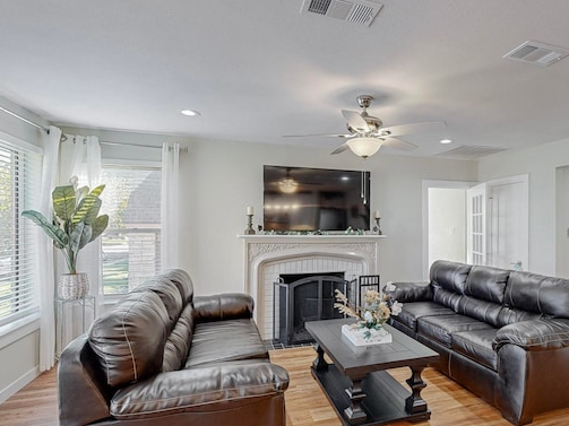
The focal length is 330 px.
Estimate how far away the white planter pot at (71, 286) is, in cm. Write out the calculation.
Endpoints: (57, 286), (89, 286)
True size ≈ 31.2 cm
Size in the image = 89 - 57 = 32 px
Distance from the camera = focal length * true size / size in the image = 330 * 31.2 / 32 = 321.8 cm
